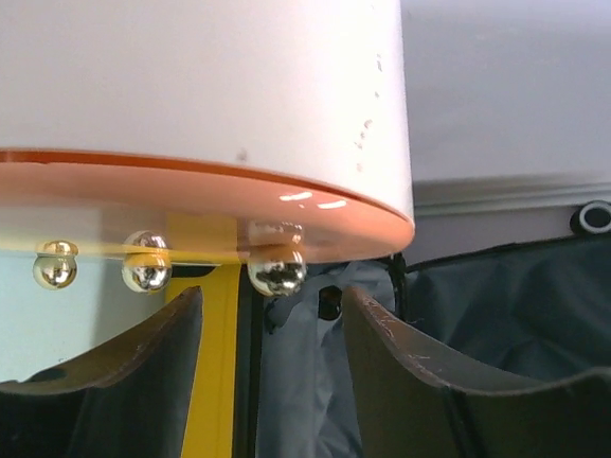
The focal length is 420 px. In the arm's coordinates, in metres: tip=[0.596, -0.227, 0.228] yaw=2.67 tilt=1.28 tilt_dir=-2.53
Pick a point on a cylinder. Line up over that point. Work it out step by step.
Cylinder: at (166, 76)
Going straight down, the gripper lands at: (265, 288)
Offset right in the image ≈ -0.070 m
Offset up in the image ≈ 0.043 m
Image right, in the arm's axes = (cos(yaw), sin(yaw)) = (cos(2.67), sin(2.67)) = (-0.891, 0.454)
Image up, in the arm's axes = (-sin(yaw), cos(yaw)) = (-0.454, -0.891)
Move = offset right × image right + offset up × image up = -0.070 × (-0.891, 0.454) + 0.043 × (-0.454, -0.891) = (0.043, -0.070) m
New position = tip + move = (0.596, -0.227) + (0.043, -0.070) = (0.639, -0.297) m
Length of the move = √(0.043² + (-0.070)²) = 0.082 m
Lined up to begin with (within 0.02 m)? 0.082 ≥ 0.02, so no
